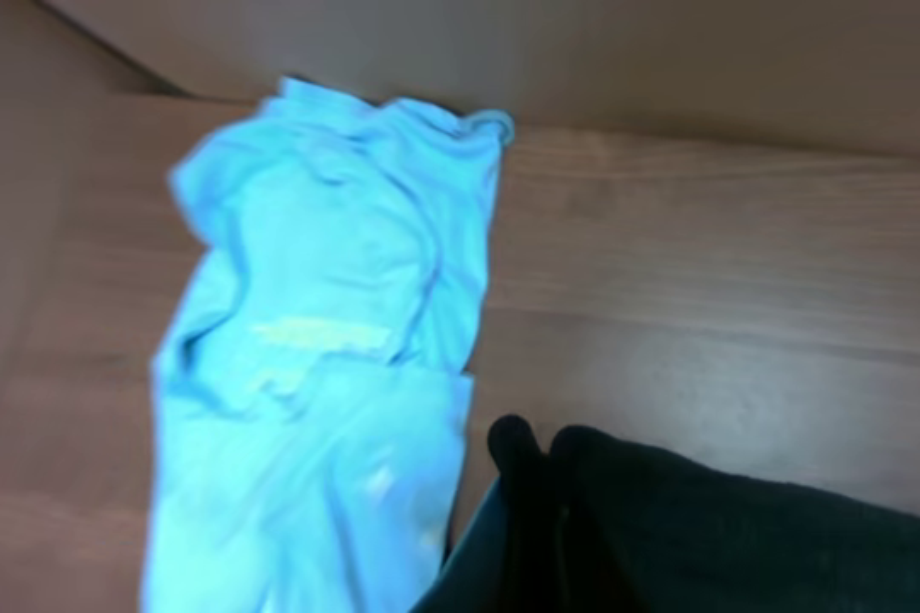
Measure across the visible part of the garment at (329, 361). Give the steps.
True span ≈ 25.6 cm
Edges: (165, 337), (470, 382)
Span in the image = √((470 - 165)² + (382 - 337)²) = 308 px
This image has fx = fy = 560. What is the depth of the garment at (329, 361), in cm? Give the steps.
Distance = focal length · true span / span in the image = 560 · 25.6 / 308 = 46.5 cm
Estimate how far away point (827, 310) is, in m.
0.432
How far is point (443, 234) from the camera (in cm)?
46.0
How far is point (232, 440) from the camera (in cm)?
43.2
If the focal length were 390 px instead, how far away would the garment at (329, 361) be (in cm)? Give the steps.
Distance = focal length · true span / span in the image = 390 · 25.6 / 308 = 32.4 cm
